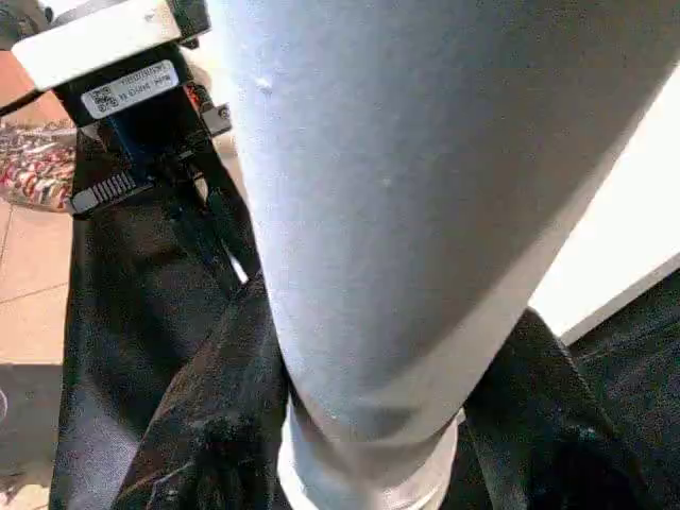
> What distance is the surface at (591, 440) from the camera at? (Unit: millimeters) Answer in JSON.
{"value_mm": 60}
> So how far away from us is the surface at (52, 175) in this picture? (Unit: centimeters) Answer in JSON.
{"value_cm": 117.3}
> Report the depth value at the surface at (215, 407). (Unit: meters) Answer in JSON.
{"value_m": 0.064}
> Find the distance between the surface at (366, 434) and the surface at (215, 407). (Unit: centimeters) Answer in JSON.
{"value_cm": 3.2}
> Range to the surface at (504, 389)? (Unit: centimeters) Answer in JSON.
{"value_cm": 7.5}
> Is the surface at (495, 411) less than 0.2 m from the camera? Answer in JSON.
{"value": true}
